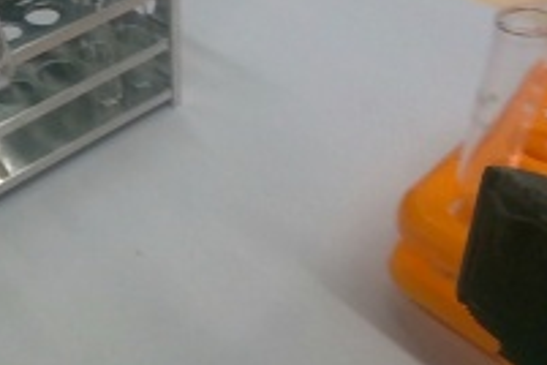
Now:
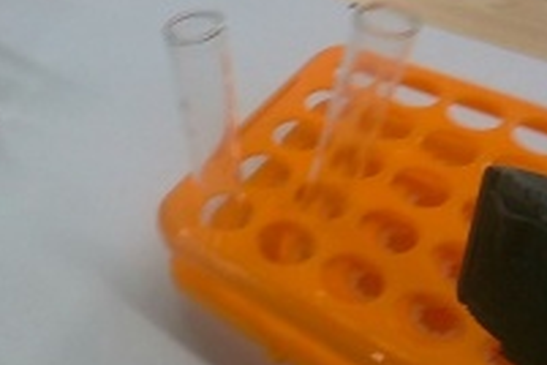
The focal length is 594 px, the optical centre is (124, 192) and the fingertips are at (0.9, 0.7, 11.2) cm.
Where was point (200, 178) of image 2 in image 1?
[461, 171]
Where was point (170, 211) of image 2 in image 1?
[417, 198]
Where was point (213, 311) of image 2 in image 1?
[426, 307]
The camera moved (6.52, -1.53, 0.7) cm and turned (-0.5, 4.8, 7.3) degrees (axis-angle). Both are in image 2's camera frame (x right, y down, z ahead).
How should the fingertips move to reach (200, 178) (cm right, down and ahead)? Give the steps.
Match in image 1: (461, 171)
Lens distortion: small
Without the rotation = (461, 171) rotated by (0.5, -4.8, -7.3) degrees = (393, 129)
Disparity in x = 393 - 200 = 193 px
Pixels from centre = 393 - 124 = 269 px
Depth = (focal length × move right - pixels from centre × move ahead) / disparity = (594 × 6.52 - 269 × 0.7) / 193 = (3872.88 - 188.3) / 193 = 3684.58 / 193 = 19.1 cm
Right of the camera = (x - centre x) × depth / focal length = (200 - 124) × 19.1 / 594 = 2.4 cm
Down from the camera = (y - centre y) × depth / focal length = (178 - 192) × 19.1 / 594 = -0.5 cm
From the fingertips = (right, down, depth) - fingertips = (2.4, -0.5, 19.1) - (0.9, 0.7, 11.2) = (1.5, -1.2, 7.9) cm
Is that point where the fingertips would close? no
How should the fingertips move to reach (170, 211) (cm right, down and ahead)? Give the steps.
Match in image 1: (417, 198)
Lens distortion: small
Without the rotation = (417, 198) rotated by (0.5, -4.8, -7.3) degrees = (356, 160)
Disparity in x = 356 - 170 = 186 px
Pixels from centre = 356 - 124 = 232 px
Depth = (focal length × move right - pixels from centre × move ahead) / disparity = (594 × 6.52 - 232 × 0.7) / 186 = (3872.88 - 162.4) / 186 = 3710.48 / 186 = 19.9 cm
Right of the camera = (x - centre x) × depth / focal length = (170 - 124) × 19.9 / 594 = 1.5 cm
Down from the camera = (y - centre y) × depth / focal length = (211 - 192) × 19.9 / 594 = 0.6 cm
From the fingertips = (right, down, depth) - fingertips = (1.5, 0.6, 19.9) - (0.9, 0.7, 11.2) = (0.6, -0.1, 8.7) cm
Is that point where the fingertips would close? no
